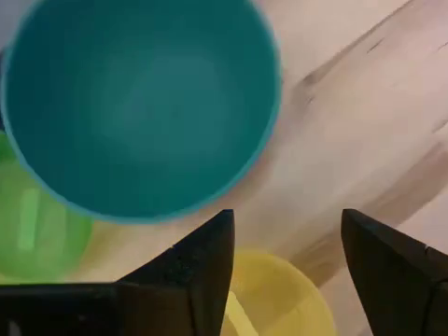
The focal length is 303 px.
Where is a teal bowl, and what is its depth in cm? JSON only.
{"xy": [137, 102], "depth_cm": 22.3}
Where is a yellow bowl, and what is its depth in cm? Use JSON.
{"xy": [273, 298], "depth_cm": 23.0}
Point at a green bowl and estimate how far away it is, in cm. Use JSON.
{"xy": [16, 220], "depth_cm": 23.7}
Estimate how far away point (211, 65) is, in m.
0.222
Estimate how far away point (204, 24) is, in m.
0.202
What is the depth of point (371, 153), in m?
0.235
